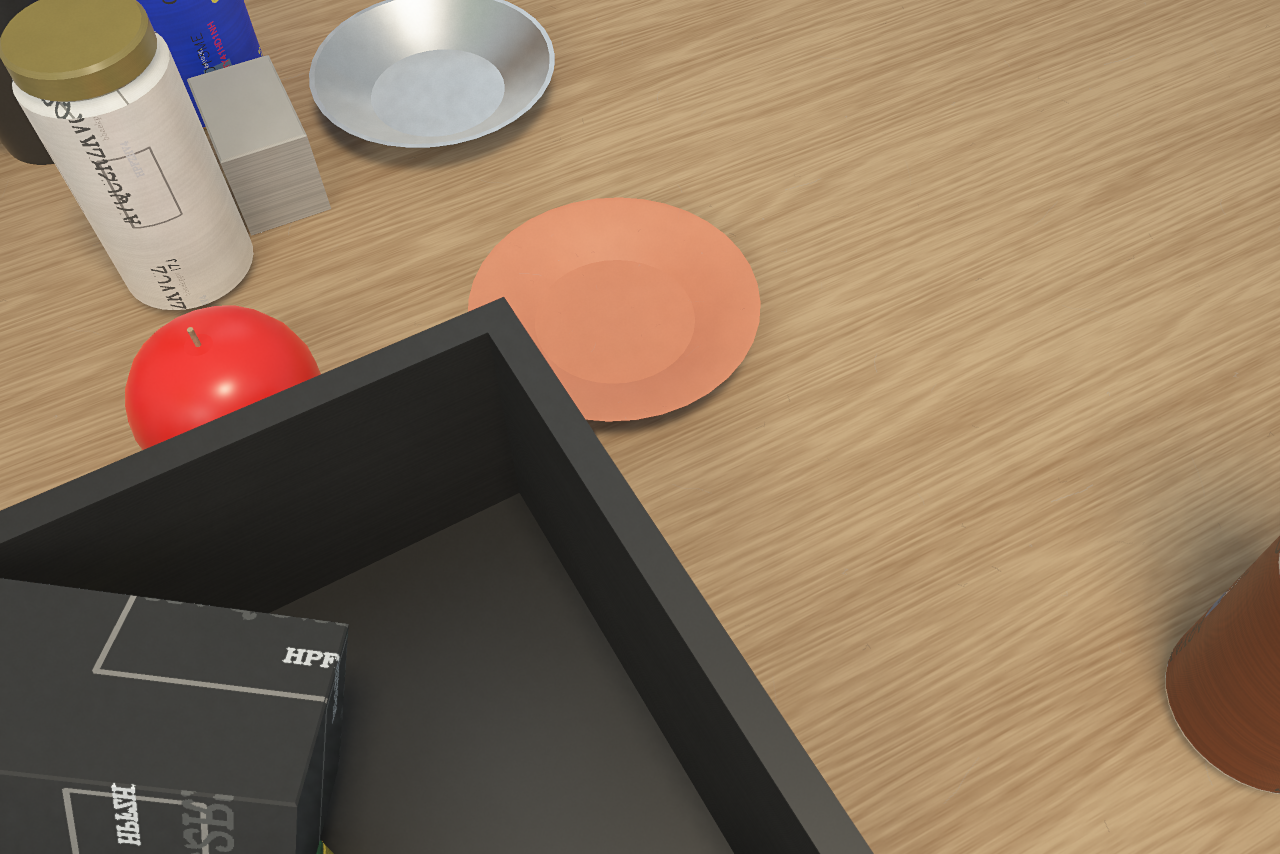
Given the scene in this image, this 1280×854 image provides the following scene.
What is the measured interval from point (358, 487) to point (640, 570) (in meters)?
0.145

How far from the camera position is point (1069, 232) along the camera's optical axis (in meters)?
0.605

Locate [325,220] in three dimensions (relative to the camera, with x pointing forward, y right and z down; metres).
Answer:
(0.617, -0.175, -0.115)

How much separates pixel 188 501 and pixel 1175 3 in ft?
2.206

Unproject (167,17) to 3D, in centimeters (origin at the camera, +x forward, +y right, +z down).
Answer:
(59.4, -25.3, -21.9)

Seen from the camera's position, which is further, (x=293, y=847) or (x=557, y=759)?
(x=557, y=759)

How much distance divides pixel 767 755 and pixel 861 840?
1.36 inches

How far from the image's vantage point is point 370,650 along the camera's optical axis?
470 millimetres

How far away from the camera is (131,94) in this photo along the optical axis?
0.476m

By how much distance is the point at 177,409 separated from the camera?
0.460m

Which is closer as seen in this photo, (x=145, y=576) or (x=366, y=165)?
(x=145, y=576)

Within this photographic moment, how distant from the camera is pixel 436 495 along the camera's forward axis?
479 mm

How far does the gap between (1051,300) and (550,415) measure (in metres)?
0.314

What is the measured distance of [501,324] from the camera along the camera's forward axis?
1.371ft

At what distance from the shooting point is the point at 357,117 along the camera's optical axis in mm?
648

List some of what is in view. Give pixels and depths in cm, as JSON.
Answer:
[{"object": "jar", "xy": [129, 147], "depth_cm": 48.9}]

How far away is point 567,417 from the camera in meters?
0.394
